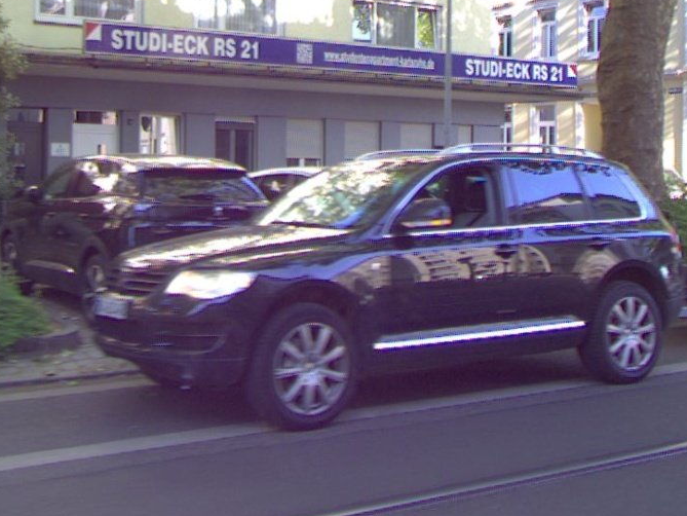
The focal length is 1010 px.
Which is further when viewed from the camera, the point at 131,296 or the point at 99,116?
the point at 99,116

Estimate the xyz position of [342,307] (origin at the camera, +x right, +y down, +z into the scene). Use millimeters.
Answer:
(-20, 293, 6369)

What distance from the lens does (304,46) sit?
22557 mm

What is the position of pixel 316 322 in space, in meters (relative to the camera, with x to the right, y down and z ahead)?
(-0.18, 0.37, 6.19)

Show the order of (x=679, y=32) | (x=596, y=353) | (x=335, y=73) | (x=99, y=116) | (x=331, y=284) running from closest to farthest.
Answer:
(x=331, y=284) < (x=596, y=353) < (x=99, y=116) < (x=335, y=73) < (x=679, y=32)

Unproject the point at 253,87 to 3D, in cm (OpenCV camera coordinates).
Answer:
(-214, -383, 2336)

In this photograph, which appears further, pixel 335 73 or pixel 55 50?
pixel 335 73

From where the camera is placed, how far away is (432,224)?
22.3ft

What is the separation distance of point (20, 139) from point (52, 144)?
69cm

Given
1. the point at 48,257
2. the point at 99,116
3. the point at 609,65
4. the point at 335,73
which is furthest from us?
the point at 335,73

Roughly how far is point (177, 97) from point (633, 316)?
1596 cm

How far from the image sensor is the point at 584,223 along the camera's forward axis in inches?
299

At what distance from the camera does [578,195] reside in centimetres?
766

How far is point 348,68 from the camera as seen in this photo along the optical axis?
76.8ft

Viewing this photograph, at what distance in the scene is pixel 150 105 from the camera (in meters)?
22.0

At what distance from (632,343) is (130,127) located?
51.7ft

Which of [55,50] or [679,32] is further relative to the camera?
[679,32]

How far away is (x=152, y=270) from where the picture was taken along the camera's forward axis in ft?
20.4

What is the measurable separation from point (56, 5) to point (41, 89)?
6.25ft

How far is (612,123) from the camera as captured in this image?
1500cm

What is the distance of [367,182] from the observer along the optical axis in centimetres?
843

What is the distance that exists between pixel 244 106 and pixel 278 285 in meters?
17.6

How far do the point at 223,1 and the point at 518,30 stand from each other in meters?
22.4
